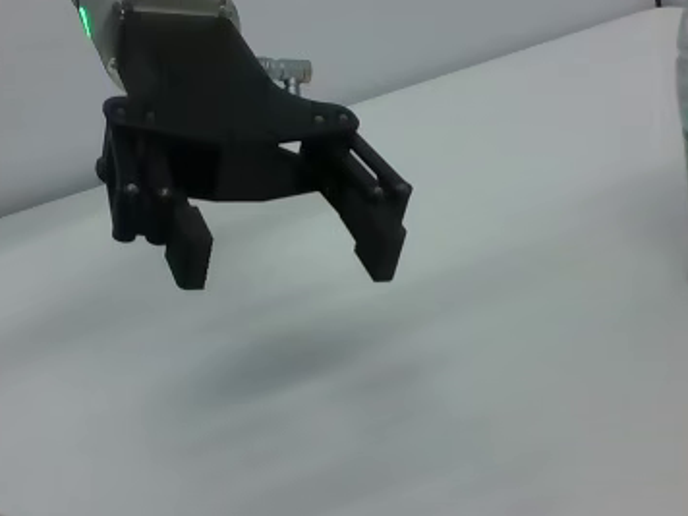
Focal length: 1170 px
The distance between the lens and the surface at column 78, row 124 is 87.4 cm.
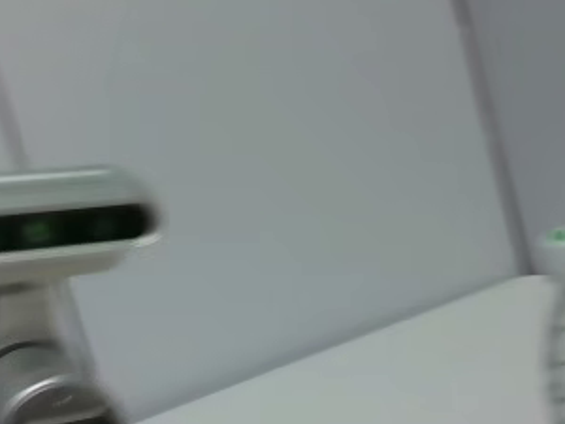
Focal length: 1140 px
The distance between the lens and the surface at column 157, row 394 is 94.4 cm.
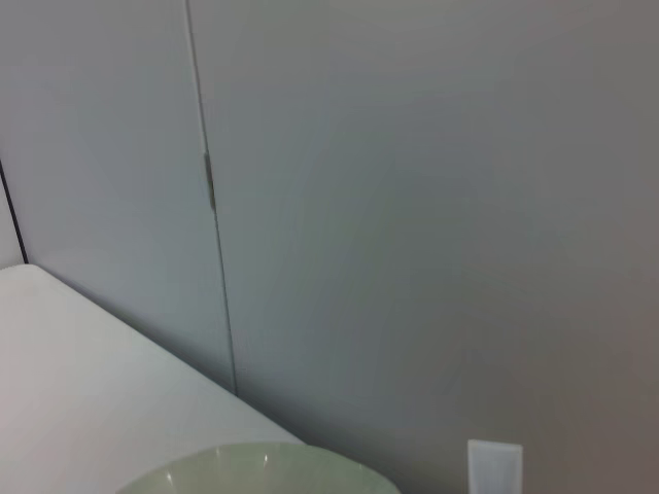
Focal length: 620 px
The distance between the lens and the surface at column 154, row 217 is 58.1 cm.
